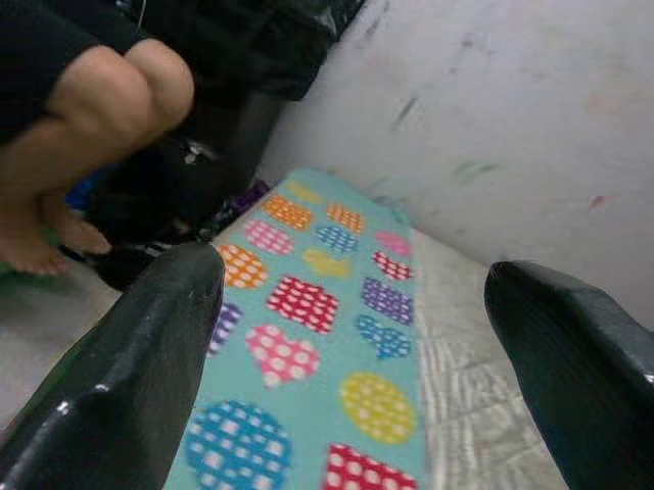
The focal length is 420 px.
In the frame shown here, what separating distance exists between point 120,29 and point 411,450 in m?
0.86

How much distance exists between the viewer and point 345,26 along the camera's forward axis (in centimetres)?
128.0

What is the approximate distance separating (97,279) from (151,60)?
66.1 cm

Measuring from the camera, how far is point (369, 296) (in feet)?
3.02

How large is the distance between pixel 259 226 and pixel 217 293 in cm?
86.2

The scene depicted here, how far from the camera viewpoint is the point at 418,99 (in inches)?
52.94

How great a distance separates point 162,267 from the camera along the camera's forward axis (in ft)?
0.27

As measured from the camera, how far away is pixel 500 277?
96 mm

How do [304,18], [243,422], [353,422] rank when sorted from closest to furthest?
1. [243,422]
2. [353,422]
3. [304,18]

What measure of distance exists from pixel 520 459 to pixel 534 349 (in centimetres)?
76.0

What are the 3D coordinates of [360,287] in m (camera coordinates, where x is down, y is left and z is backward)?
(0.095, -0.061, -0.935)

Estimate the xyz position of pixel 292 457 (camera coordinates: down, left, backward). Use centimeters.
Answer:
(26.2, 5.0, -51.2)

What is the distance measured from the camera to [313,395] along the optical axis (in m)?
0.61

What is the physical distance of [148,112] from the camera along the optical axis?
0.68 metres

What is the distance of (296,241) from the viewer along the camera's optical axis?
3.177 feet

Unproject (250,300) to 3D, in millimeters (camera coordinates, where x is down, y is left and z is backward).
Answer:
(97, 143, -724)

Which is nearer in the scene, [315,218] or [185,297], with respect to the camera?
[185,297]

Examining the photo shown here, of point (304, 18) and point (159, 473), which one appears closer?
point (159, 473)

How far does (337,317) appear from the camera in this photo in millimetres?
799

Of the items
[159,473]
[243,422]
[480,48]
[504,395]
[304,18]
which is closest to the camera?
[159,473]

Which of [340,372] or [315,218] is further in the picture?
[315,218]

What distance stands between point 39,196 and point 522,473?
3.306ft

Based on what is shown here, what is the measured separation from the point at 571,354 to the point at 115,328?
7.4 cm
